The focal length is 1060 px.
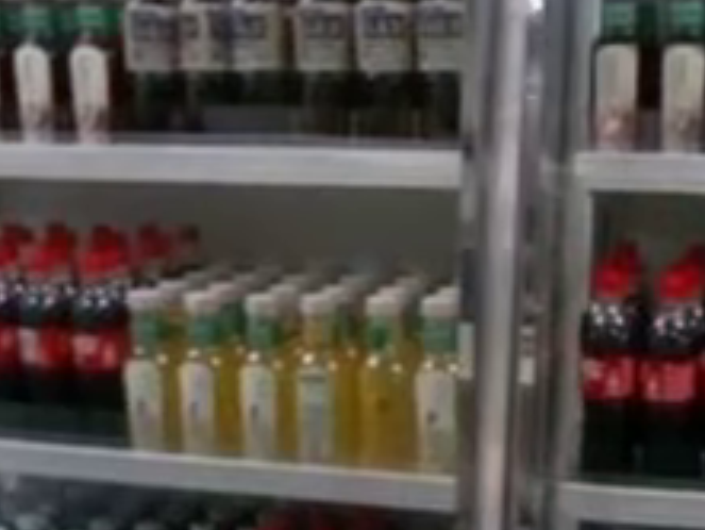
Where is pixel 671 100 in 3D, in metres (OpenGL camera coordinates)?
(0.342, 0.176, -1.118)

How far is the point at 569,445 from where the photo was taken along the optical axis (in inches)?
45.07

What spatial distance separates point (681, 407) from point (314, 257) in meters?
0.64

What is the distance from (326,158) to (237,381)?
28.3 cm

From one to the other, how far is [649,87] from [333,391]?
0.49m

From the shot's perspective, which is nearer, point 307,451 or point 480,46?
point 480,46

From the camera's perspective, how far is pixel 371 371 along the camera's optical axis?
4.012ft

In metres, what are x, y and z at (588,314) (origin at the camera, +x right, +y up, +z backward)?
(0.255, -0.053, -1.119)

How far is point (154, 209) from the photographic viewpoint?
1654mm

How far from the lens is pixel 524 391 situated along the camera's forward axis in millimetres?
1054

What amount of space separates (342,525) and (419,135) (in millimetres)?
503

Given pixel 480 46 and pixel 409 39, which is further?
pixel 409 39

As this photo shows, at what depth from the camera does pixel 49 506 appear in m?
1.54

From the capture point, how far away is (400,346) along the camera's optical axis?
122.2 cm

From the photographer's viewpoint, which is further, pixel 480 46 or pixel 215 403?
pixel 215 403

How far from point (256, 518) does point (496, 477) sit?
529mm

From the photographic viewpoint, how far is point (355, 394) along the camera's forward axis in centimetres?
123.8

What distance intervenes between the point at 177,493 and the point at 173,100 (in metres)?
0.57

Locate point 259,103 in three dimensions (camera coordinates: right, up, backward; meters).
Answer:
(-0.099, 0.182, -1.298)

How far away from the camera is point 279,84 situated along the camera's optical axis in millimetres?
1288

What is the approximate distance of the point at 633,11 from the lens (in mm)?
1121
